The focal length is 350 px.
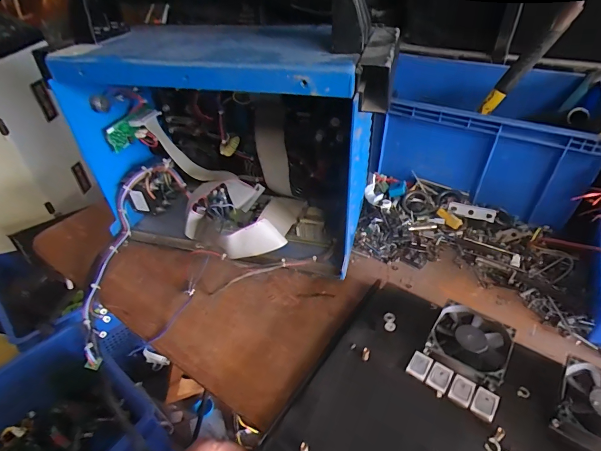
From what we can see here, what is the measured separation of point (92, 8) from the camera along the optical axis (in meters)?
0.436

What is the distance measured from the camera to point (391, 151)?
2.125 feet

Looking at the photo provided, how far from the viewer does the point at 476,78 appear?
2.507 feet

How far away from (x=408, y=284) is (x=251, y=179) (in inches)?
12.46

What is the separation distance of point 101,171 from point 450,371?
543 millimetres

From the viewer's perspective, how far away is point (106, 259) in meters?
0.531

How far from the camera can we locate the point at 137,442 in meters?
0.684

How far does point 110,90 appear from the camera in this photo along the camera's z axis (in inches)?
19.99

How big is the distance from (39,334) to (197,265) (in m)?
0.649

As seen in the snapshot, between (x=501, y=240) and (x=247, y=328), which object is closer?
(x=247, y=328)

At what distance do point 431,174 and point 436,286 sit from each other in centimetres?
22.0

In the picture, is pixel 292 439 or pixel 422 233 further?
pixel 422 233

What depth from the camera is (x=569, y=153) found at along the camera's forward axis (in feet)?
1.643

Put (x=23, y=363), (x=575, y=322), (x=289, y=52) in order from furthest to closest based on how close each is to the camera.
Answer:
(x=23, y=363) → (x=575, y=322) → (x=289, y=52)

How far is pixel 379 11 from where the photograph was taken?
93.1 centimetres

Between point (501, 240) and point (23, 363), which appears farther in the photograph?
point (23, 363)

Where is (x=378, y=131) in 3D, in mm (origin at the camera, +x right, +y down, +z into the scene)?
(143, -172, 636)

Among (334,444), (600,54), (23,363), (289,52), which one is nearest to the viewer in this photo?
(334,444)

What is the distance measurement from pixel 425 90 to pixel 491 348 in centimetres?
62.2

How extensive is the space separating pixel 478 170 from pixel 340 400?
43.1 centimetres

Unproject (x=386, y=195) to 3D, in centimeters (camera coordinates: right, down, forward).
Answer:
(15.8, -5.5, 63.7)

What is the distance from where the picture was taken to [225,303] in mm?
490

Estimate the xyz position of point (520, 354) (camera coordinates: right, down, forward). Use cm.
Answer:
(25.1, 14.7, 39.6)
